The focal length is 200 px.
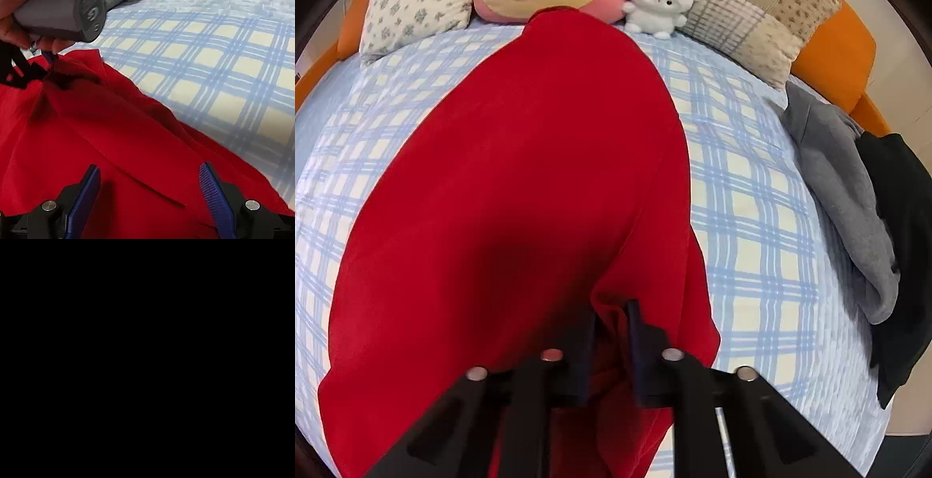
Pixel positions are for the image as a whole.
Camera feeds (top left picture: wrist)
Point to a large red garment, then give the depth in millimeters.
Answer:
(94, 140), 152 millimeters

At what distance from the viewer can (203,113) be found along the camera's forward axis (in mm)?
176

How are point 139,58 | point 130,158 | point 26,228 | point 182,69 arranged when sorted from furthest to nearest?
1. point 139,58
2. point 182,69
3. point 130,158
4. point 26,228

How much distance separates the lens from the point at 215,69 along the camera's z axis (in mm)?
198

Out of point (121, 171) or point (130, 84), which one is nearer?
point (121, 171)

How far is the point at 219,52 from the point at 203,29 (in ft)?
0.209

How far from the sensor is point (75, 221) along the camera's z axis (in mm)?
72

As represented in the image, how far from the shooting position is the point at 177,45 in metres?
0.250

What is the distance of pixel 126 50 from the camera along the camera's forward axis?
29.5 centimetres

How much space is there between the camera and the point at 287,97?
144mm

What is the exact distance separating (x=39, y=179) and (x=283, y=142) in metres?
0.203

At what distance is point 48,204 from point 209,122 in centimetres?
14.0

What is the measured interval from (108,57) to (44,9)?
20.9 cm

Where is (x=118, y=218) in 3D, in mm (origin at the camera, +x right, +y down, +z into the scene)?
(-19, 63, 114)

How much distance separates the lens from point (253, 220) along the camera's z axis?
0.202 ft

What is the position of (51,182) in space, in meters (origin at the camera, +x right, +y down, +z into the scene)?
(-0.079, 0.052, 0.144)

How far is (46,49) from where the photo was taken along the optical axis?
15.1 cm

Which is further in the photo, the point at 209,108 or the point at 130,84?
the point at 130,84

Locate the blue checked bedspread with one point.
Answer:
(275,75)
